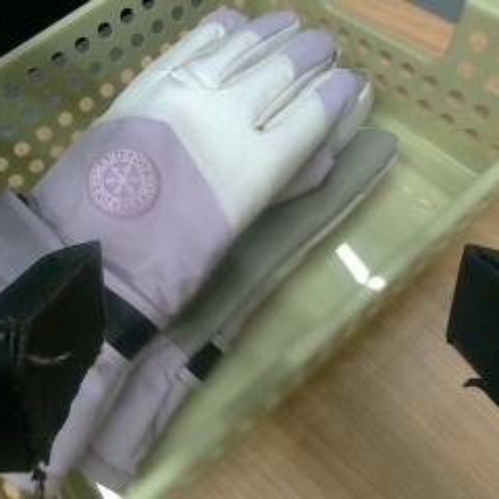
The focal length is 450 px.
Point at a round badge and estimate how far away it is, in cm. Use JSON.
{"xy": [123, 173], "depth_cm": 18.7}
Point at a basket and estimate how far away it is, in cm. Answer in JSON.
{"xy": [473, 104], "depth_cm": 21.6}
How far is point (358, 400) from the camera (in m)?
0.200
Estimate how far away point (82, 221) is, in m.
0.184
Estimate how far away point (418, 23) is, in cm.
30.0
